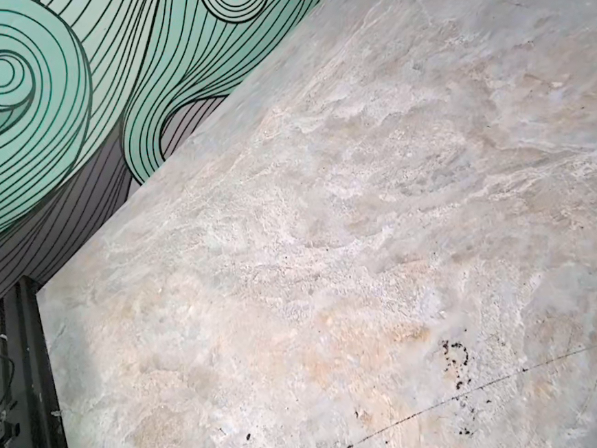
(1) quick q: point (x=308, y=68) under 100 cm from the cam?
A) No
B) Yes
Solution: B)
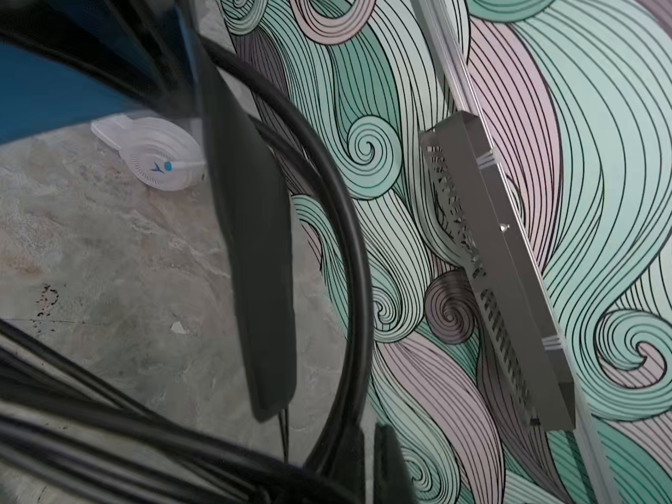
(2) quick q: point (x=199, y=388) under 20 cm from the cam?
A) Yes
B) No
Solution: B)
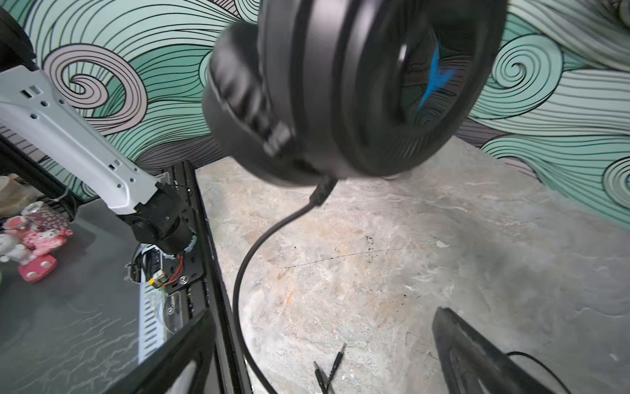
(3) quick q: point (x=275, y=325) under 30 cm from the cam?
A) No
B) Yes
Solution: A)
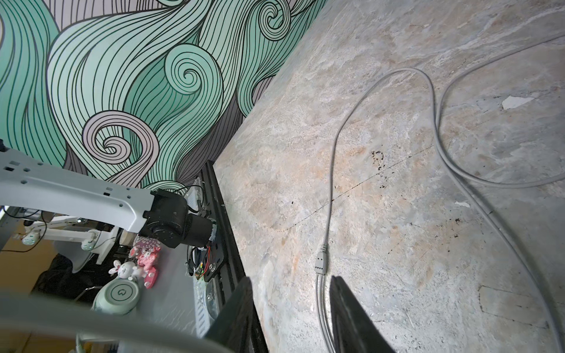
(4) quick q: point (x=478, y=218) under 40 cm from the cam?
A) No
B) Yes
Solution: B)
